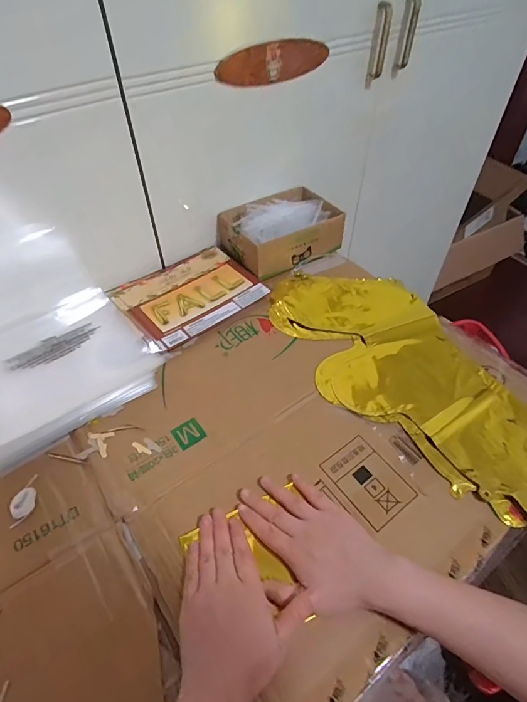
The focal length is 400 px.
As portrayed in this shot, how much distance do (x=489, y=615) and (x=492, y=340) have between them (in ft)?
2.38

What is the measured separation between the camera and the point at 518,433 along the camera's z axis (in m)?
0.48

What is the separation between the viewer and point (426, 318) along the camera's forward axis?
590mm

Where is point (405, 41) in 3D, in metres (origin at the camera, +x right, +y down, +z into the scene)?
(0.242, -0.529, 0.686)

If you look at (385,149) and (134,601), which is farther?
(385,149)

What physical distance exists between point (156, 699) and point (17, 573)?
0.567 feet

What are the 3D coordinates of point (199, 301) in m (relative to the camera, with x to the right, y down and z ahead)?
(-0.100, -0.078, 0.631)

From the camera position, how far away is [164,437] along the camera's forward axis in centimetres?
48.1

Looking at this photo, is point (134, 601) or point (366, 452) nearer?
point (134, 601)

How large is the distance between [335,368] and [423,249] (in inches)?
37.97

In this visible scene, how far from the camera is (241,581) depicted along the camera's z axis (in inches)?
14.34

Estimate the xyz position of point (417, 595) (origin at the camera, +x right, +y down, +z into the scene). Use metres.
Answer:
(0.131, 0.207, 0.341)

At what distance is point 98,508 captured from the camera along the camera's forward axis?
428 mm

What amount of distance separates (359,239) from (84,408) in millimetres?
1145

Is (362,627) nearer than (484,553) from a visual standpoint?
Yes

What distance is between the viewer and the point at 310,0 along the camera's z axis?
74.2 centimetres

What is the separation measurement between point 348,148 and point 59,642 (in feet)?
2.97

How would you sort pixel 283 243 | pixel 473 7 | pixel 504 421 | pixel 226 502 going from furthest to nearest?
pixel 473 7, pixel 283 243, pixel 504 421, pixel 226 502

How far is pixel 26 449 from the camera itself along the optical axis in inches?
18.30

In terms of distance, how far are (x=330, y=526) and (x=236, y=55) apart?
0.60 m

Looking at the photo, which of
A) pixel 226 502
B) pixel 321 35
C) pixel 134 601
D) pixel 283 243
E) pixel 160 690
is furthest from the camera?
pixel 321 35

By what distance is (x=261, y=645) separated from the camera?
331mm

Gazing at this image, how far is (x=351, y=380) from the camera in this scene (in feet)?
1.74
